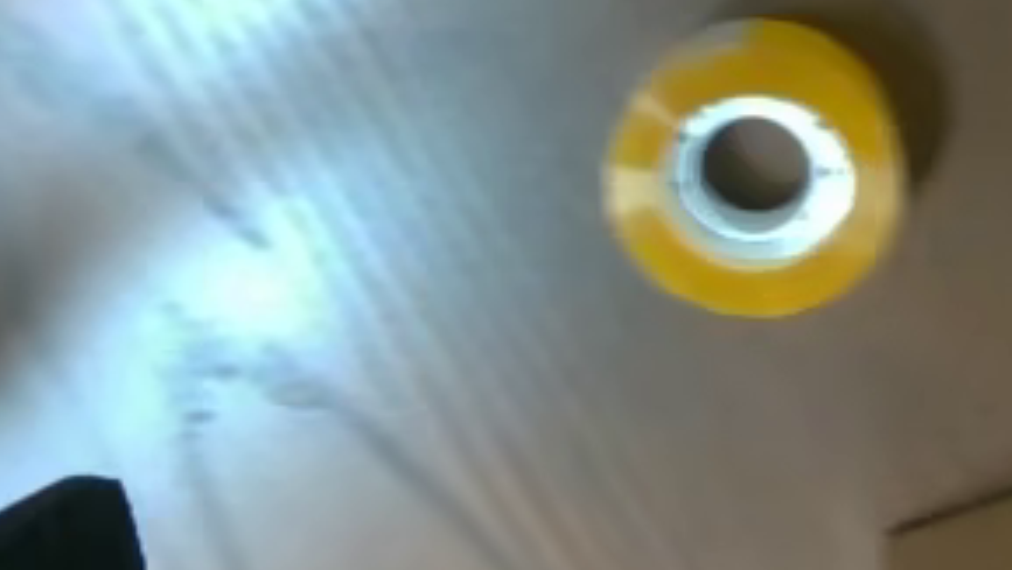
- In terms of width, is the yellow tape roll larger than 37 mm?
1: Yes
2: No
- 1: Yes
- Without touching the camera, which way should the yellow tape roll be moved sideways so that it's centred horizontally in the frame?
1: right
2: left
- 2: left
